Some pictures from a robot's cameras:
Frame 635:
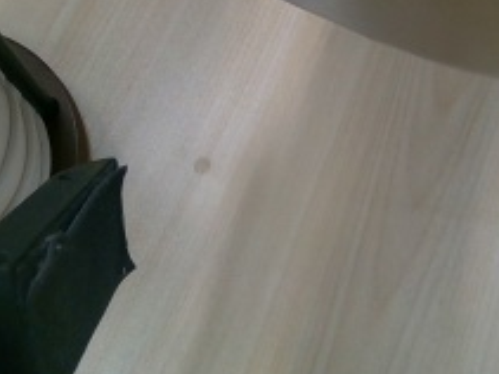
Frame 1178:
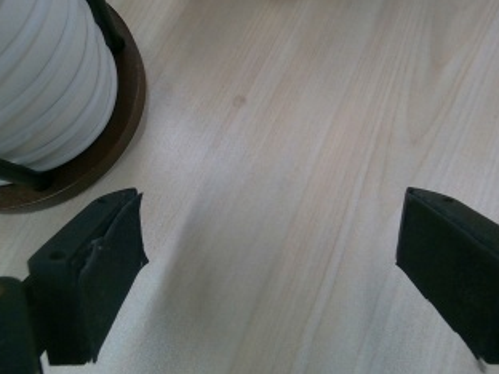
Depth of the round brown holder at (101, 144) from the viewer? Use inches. 5.5
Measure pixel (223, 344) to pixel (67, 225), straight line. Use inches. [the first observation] 4.8
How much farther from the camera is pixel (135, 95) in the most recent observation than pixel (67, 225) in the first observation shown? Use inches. 2.8
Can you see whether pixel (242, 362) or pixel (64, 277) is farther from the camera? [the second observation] pixel (242, 362)
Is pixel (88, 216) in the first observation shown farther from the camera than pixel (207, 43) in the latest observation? No.
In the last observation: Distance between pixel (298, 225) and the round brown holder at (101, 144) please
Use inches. 3.5
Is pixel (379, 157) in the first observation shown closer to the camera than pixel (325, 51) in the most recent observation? No.
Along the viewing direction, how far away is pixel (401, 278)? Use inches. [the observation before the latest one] 7.5
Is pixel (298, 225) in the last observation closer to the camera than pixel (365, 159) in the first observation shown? Yes.
